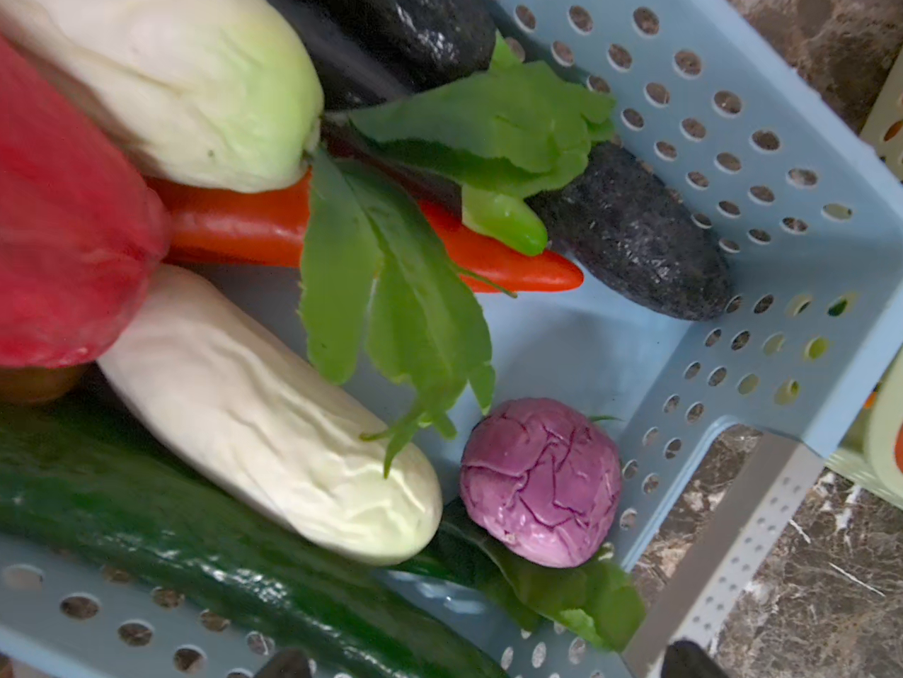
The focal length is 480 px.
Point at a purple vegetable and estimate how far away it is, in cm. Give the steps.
Location: (538, 460)
Endpoints: (468, 440), (613, 518)
Span in pixels = √((613 - 468)² + (518 - 440)²) = 165 px
Real span ≈ 5.6 cm
Depth = focal length × real span / span in pixels = 480 × 5.6 / 165 = 16.3 cm
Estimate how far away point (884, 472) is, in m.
0.138
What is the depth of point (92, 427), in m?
0.137
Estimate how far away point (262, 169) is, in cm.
12.0
